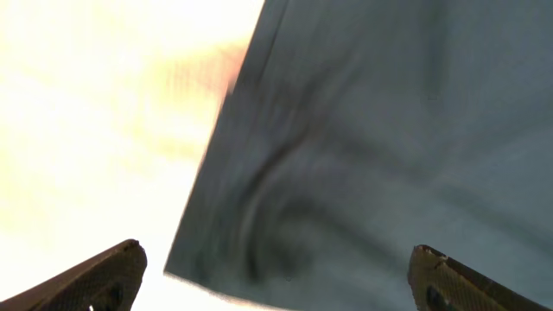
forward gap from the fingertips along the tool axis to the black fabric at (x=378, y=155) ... 10.2 cm
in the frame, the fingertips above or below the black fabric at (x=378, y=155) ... below
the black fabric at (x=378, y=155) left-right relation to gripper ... right
